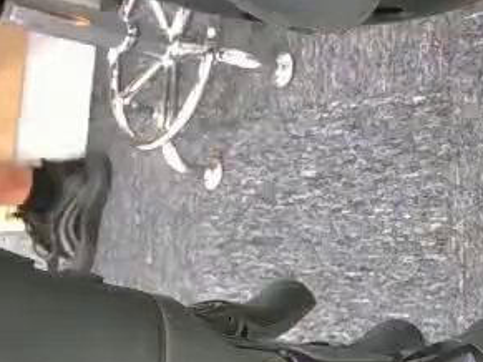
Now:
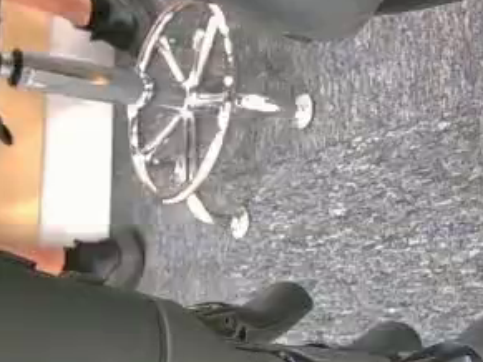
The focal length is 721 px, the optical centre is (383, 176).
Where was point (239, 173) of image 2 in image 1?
[216, 124]
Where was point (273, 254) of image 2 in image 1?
[243, 208]
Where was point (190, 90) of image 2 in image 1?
[172, 38]
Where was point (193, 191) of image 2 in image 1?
[169, 139]
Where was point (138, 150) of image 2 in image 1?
[117, 93]
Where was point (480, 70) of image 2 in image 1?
[458, 49]
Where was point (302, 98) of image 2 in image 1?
[284, 57]
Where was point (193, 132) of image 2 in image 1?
[173, 80]
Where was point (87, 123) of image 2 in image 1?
[68, 60]
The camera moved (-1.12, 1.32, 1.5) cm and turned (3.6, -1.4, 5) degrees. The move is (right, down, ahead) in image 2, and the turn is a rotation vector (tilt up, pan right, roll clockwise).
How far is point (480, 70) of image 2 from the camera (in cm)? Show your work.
Match in image 1: (458, 49)
Lens distortion: small
With the camera's turn undone = (458, 49) rotated by (-3.6, 1.4, -5) degrees = (466, 88)
Parallax in y = 88 − 70 = 18 px
Pixels from centre = 88 − 176 = -88 px
Depth = (focal length × move down − pixels from centre × move ahead) / parallax = (721 × 1.32 − (-88) × 1.5) / 18 = (951.72 − (-132)) / 18 = 1083.72 / 18 = 60.2 cm
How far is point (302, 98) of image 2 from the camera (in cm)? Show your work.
Match in image 1: (284, 57)
Lens distortion: small
With the camera's turn undone = (284, 57) rotated by (-3.6, 1.4, -5) degrees = (295, 112)
Parallax in y = 112 − 98 = 14 px
Pixels from centre = 112 − 176 = -64 px
Depth = (focal length × move down − pixels from centre × move ahead) / parallax = (721 × 1.32 − (-64) × 1.5) / 14 = (951.72 − (-96)) / 14 = 1047.72 / 14 = 74.8 cm
